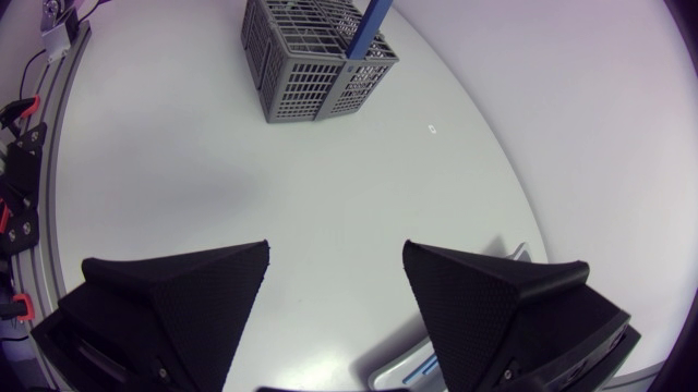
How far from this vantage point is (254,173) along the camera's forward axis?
0.894ft

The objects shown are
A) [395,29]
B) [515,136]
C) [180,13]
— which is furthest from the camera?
[395,29]

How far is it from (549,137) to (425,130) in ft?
1.192

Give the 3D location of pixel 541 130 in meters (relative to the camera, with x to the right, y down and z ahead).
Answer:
(0.509, -0.135, 0.459)

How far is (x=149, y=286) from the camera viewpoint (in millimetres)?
38

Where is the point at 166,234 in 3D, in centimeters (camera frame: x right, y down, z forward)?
(-17.7, 5.3, 20.6)

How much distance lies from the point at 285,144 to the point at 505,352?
0.300m

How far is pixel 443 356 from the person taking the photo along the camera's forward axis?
67mm

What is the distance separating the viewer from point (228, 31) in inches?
13.80

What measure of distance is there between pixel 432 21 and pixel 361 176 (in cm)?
63.0

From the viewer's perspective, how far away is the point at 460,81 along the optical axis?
61.6 cm

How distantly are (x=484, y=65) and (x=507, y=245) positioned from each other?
18.50 inches

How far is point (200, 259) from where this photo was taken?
62 mm

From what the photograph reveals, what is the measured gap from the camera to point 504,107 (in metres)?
0.532

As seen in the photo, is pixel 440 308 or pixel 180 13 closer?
pixel 440 308

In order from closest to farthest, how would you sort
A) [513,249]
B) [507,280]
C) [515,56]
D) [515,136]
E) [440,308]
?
[507,280]
[440,308]
[513,249]
[515,56]
[515,136]

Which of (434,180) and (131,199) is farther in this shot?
(434,180)

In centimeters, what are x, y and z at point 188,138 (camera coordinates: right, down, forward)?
(-18.1, -5.4, 25.5)

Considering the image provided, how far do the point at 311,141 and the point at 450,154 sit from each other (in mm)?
274

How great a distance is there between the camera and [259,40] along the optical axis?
264 mm

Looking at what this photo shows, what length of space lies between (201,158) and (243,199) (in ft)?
0.236

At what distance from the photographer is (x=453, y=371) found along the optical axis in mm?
59
